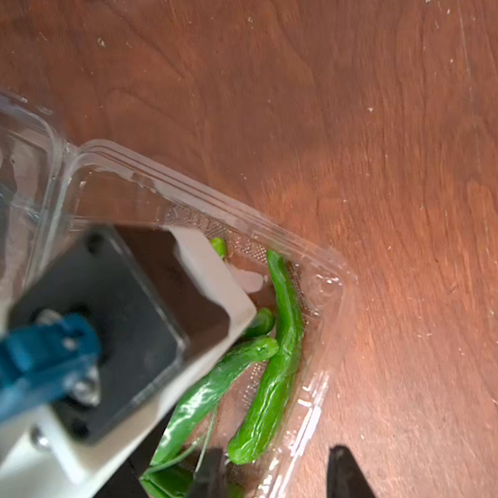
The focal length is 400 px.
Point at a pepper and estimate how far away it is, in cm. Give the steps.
Pixel: (259, 427)
Edges: (252, 462), (289, 275)
Size in pixels = sqrt((289 - 252)^2 + (462 - 275)^2) = 191 px
Physical size ≈ 9.1 cm
Depth = focal length * physical size / size in pixels = 400 * 9.1 / 191 = 19.1 cm
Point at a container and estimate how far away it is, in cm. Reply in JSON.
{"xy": [3, 191], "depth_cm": 24.7}
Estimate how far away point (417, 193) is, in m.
0.175
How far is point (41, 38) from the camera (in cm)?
22.9
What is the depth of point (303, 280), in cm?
19.3
